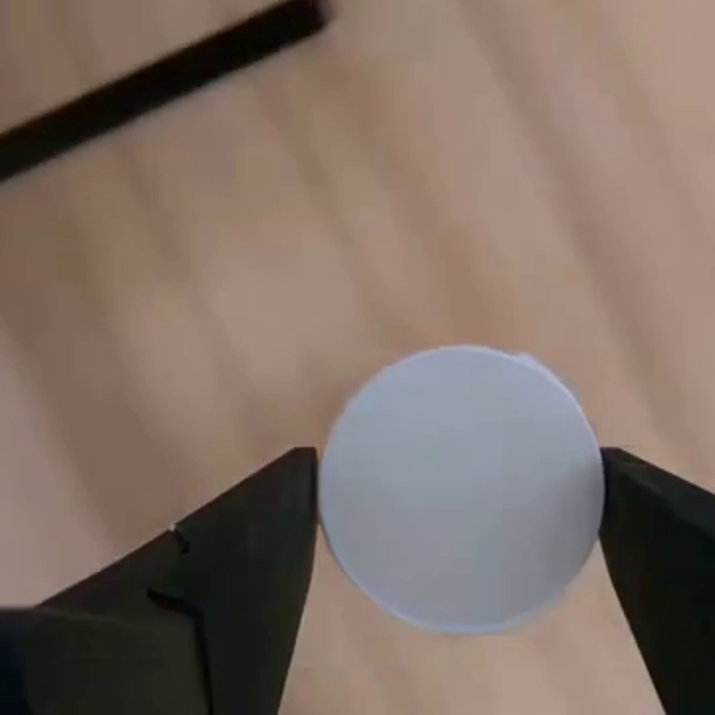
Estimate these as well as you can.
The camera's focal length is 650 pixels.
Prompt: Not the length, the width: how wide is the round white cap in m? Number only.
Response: 0.043

